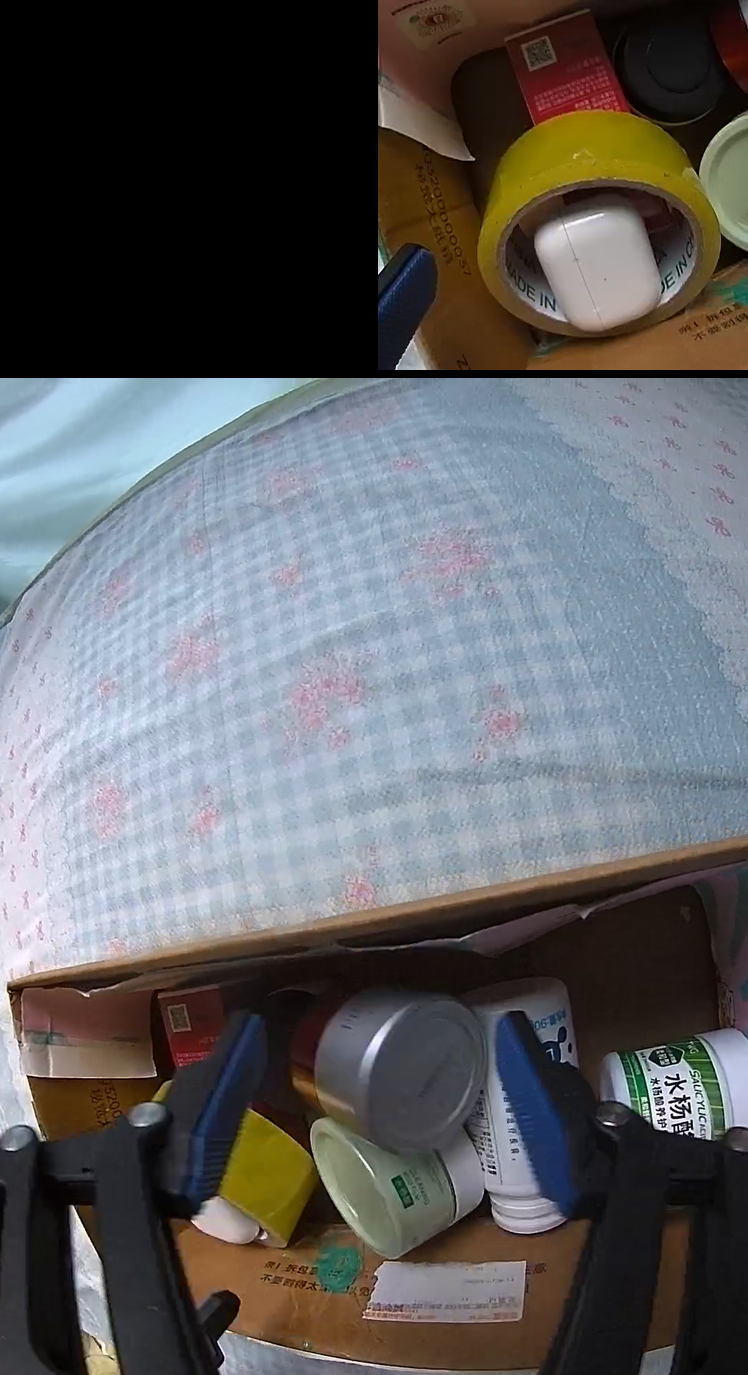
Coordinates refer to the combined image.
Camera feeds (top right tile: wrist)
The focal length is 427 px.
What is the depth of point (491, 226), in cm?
14.6
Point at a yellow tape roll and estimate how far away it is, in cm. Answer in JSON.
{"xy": [597, 159], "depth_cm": 14.2}
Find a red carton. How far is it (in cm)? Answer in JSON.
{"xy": [566, 76], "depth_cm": 18.1}
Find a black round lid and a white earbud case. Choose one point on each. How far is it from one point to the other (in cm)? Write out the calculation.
Black round lid: pixel (666, 72), depth ≈ 18.5 cm
White earbud case: pixel (601, 270), depth ≈ 15.7 cm
Difference in the image plane ≈ 8.3 cm
Depth difference = 18.5 - 15.7 = 2.8 cm
Distance = sqrt(difference in the image plane^2 + depth difference^2) = sqrt(8.3^2 + 2.8^2) = 8.8 cm
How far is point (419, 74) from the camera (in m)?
0.170
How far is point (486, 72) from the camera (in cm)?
21.1
